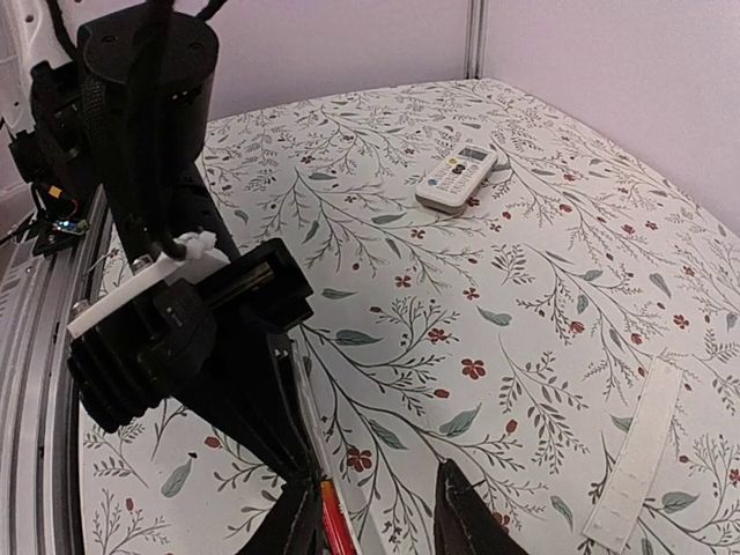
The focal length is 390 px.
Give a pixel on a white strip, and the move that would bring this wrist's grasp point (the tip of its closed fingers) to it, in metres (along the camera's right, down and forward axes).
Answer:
[634, 457], offset (0.165, 0.063, 0.099)

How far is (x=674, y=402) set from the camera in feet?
0.704

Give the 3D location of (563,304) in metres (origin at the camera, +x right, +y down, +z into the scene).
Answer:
(0.152, 0.024, 0.288)

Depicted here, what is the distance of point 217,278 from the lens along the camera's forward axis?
15.6cm

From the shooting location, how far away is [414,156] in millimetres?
464

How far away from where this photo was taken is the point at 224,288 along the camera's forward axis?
158 millimetres

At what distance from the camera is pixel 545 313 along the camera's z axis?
0.283 m

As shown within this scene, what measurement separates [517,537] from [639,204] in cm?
39.9

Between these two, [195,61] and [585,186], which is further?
[585,186]

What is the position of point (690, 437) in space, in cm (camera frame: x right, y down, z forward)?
(22.0, 11.2, 19.4)

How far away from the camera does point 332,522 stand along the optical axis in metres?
0.166

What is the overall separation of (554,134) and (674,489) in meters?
0.501

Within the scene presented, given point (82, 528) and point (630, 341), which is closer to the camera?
point (82, 528)

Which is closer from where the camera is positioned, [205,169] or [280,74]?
[205,169]

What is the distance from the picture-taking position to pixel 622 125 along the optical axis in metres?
0.494

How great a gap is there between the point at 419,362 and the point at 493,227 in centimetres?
16.8

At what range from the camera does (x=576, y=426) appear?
8.46 inches

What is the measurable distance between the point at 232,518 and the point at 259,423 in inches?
3.15
